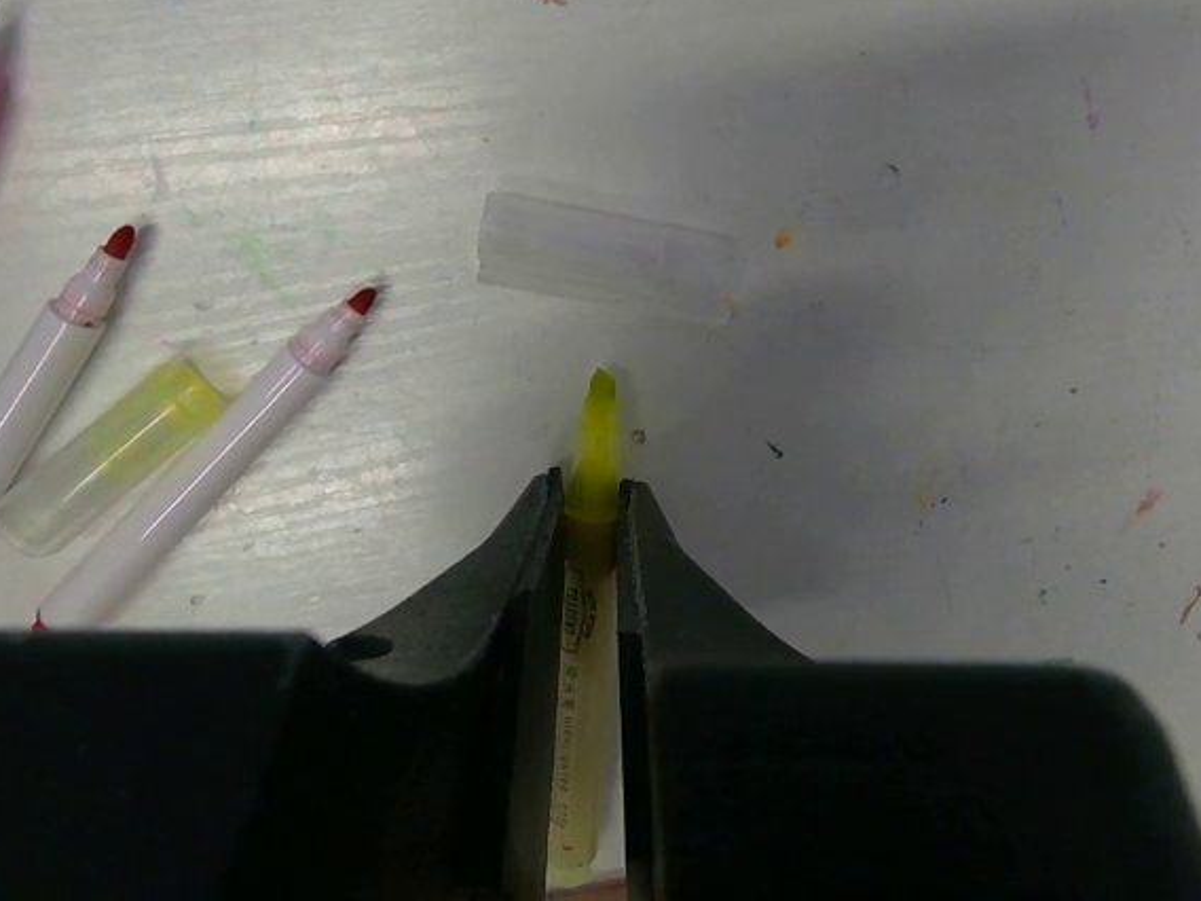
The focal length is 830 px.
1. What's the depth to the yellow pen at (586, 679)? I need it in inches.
6.2 in.
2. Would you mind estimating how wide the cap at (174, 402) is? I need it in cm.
1.3 cm.
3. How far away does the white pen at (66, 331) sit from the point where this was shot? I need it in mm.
134 mm.
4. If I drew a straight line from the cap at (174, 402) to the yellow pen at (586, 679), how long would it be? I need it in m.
0.089 m.
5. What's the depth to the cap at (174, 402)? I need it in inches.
5.6 in.
